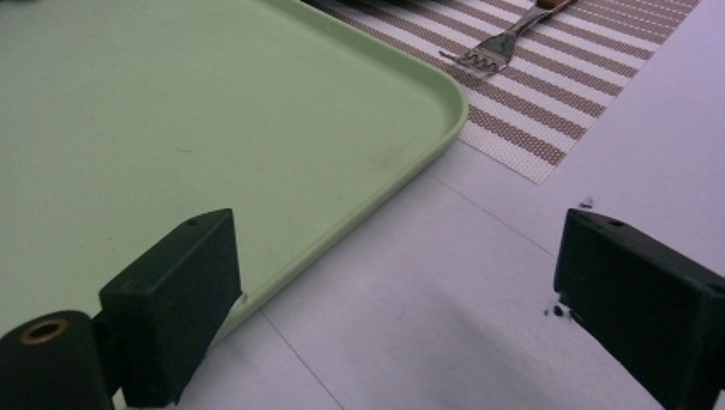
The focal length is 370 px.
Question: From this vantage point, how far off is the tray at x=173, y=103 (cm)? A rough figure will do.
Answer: 21 centimetres

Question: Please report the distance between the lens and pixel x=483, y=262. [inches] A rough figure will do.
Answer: 6 inches

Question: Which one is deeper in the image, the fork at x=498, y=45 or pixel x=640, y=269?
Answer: The fork at x=498, y=45

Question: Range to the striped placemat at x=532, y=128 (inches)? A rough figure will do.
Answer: 8 inches

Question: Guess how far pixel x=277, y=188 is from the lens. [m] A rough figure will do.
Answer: 0.17 metres

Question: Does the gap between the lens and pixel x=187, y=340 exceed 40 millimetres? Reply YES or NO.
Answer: YES

